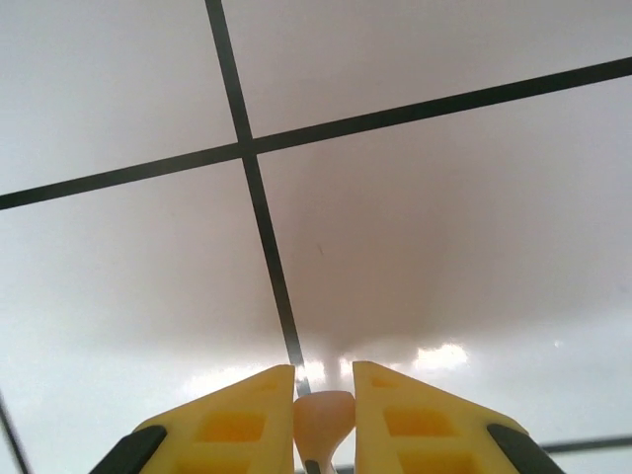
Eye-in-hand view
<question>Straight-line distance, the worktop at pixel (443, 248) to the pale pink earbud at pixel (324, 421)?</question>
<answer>approximately 5.2 centimeters</answer>
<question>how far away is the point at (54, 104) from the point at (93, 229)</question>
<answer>approximately 3.4 centimeters</answer>
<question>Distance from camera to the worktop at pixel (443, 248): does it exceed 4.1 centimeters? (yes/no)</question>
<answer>yes</answer>
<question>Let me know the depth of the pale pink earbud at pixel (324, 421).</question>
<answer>approximately 9.3 centimeters</answer>
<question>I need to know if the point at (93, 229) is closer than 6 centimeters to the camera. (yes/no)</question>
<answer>no</answer>
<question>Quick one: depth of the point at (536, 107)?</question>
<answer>approximately 9.2 centimeters</answer>
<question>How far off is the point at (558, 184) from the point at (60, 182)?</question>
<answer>approximately 12.9 centimeters</answer>
